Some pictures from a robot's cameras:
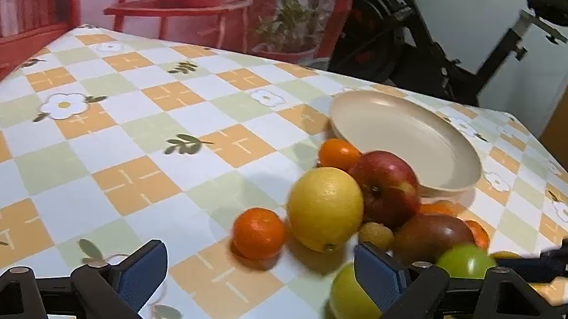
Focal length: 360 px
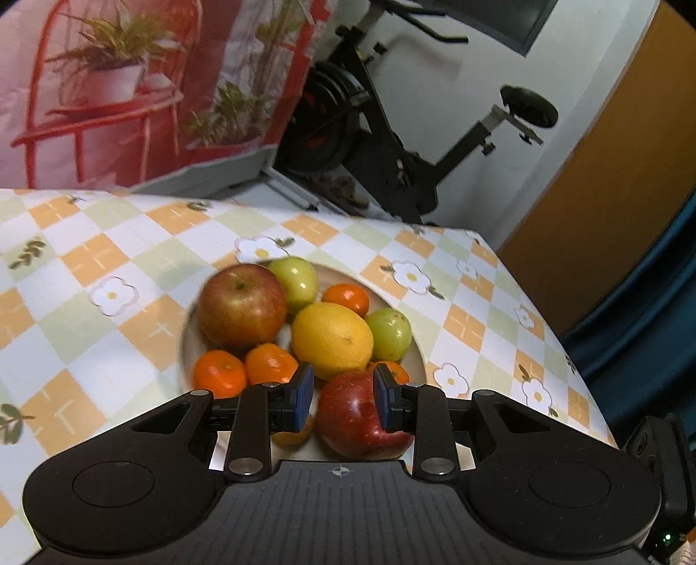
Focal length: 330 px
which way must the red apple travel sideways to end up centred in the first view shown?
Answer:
left
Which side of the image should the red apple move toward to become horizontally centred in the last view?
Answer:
right
